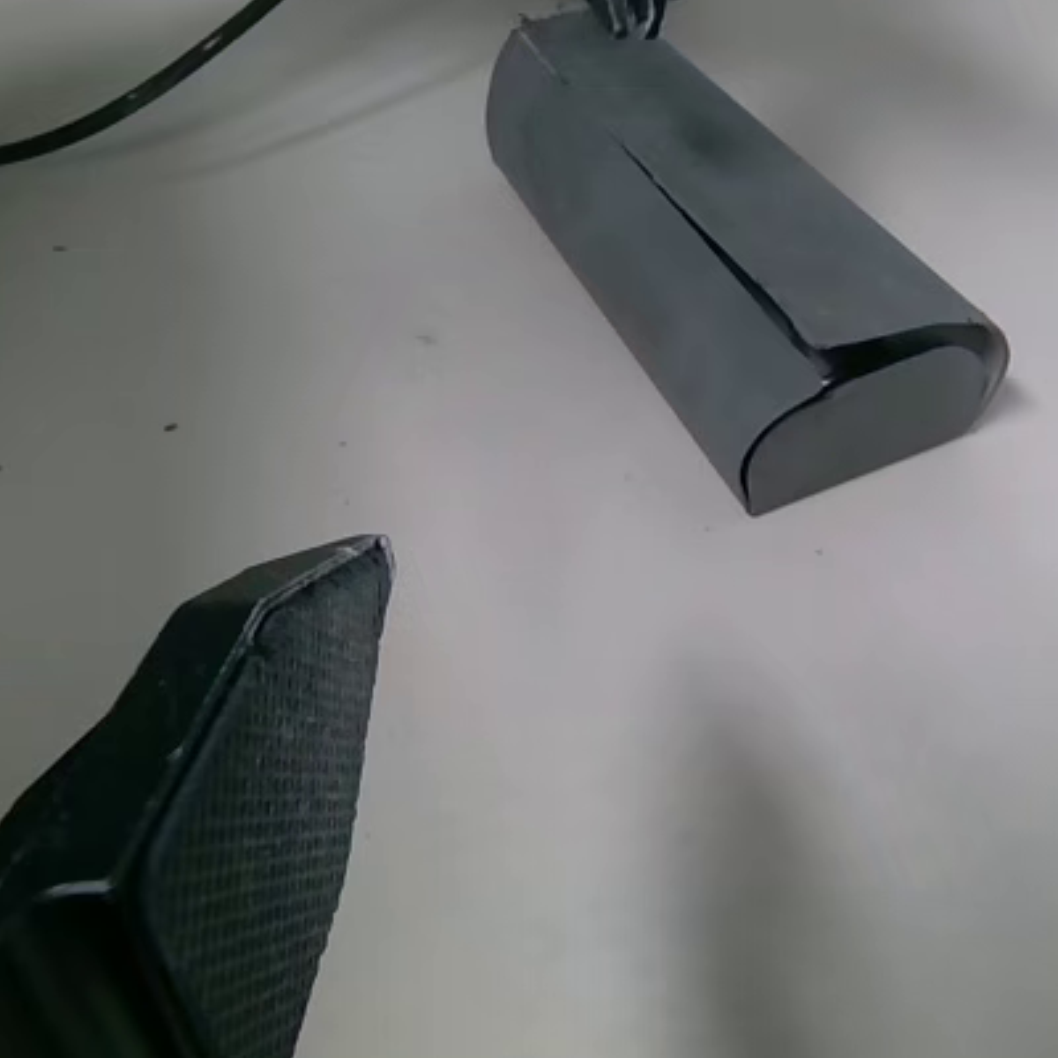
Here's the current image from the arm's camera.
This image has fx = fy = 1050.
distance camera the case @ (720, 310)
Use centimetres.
Approx. 21.2 centimetres
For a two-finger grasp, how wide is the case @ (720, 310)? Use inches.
Approx. 2.4 inches
